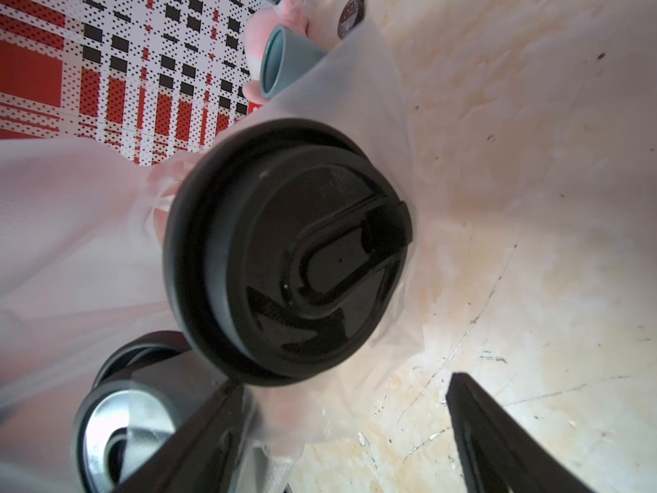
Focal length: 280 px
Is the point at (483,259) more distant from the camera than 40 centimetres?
no
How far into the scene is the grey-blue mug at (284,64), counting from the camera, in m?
approx. 0.305 metres
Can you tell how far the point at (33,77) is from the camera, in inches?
approx. 17.4 inches
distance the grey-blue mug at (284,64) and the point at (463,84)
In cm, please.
approx. 19.7 centimetres
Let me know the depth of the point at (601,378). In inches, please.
approx. 5.1 inches
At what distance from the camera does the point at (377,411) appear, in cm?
approx. 25.5 centimetres
